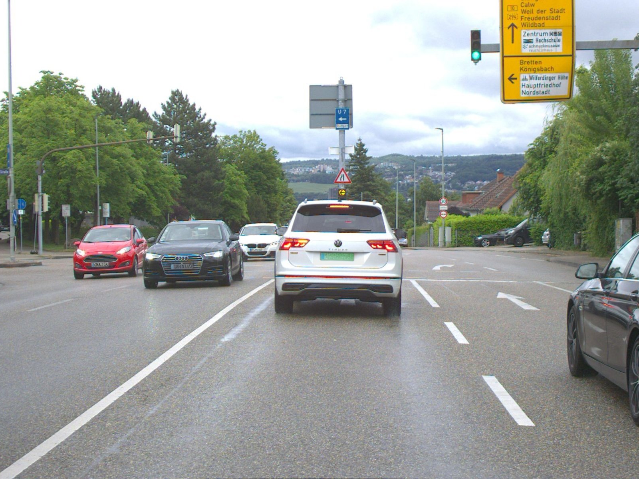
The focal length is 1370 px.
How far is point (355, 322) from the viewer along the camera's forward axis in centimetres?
1834

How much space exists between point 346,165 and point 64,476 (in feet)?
181

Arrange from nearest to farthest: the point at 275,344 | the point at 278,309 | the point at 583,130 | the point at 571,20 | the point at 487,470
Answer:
the point at 487,470, the point at 275,344, the point at 278,309, the point at 571,20, the point at 583,130

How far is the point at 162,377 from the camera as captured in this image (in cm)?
1257

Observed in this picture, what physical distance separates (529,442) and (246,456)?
1941 mm

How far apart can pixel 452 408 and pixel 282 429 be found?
66.8 inches

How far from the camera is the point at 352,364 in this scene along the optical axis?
44.3 feet

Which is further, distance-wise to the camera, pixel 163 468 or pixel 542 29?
pixel 542 29

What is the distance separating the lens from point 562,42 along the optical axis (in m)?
36.4

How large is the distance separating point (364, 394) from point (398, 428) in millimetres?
1750

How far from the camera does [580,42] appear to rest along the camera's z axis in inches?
1432

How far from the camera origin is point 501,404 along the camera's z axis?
35.9ft

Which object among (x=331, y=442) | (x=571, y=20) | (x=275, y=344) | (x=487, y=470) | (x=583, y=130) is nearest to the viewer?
(x=487, y=470)

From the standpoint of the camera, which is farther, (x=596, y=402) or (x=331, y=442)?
(x=596, y=402)

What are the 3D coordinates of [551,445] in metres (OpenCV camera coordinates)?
(1.53, 1.35, 9.03)

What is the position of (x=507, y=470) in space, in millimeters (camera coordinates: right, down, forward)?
(1118, 1371, 8175)

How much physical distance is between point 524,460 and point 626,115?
42852 mm

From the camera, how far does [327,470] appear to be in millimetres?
8138

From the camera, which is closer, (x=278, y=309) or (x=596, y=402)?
(x=596, y=402)

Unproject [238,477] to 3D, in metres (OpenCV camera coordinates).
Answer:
(-0.47, 1.37, 7.96)

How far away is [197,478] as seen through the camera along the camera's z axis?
788 cm

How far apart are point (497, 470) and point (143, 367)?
577 cm

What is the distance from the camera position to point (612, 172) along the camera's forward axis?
1873 inches
